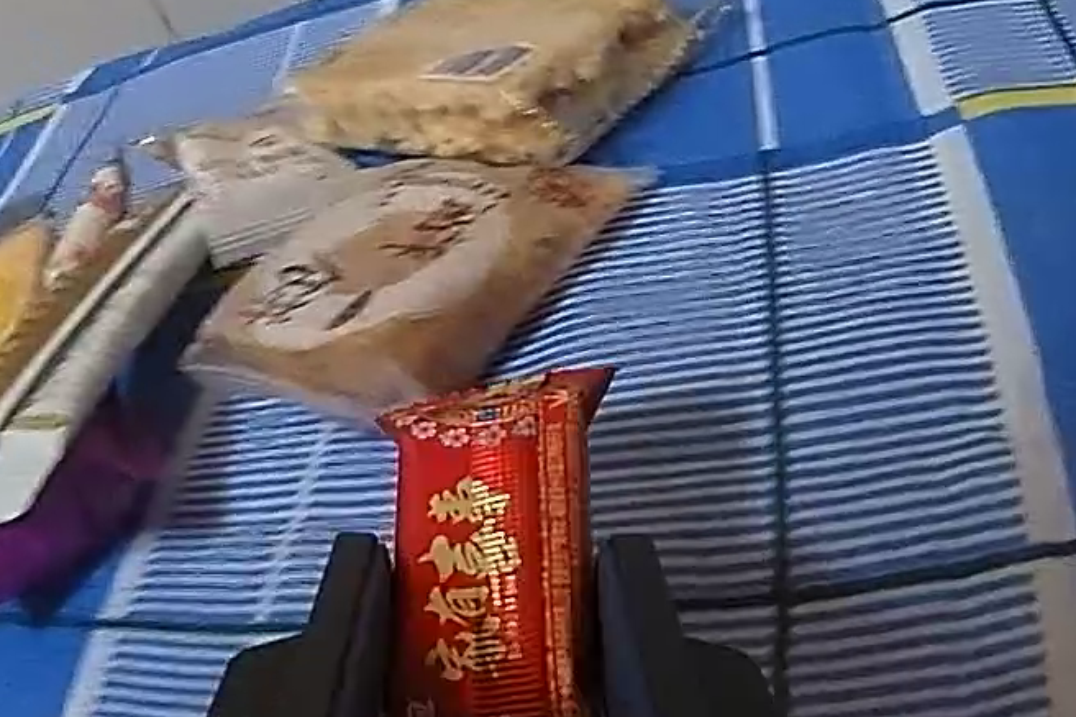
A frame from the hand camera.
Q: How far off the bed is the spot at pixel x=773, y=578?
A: approx. 0.0 centimeters
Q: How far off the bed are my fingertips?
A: approx. 2.7 centimeters
